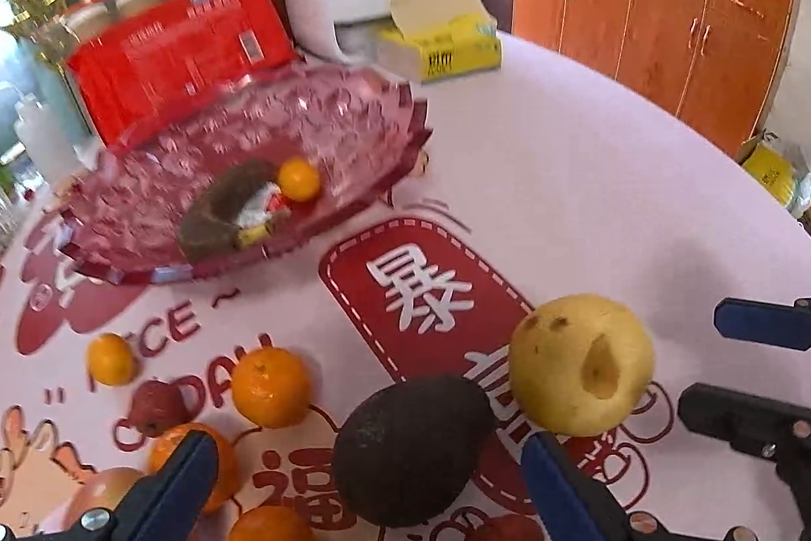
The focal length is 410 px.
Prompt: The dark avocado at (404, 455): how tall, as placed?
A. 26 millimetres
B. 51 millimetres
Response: B.

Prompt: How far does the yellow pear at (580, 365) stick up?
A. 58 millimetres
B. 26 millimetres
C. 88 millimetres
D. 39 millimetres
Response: A.

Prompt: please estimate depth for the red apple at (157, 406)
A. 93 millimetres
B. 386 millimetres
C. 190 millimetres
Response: C.

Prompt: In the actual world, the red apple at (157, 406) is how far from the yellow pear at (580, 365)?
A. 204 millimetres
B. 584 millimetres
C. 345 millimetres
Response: A.

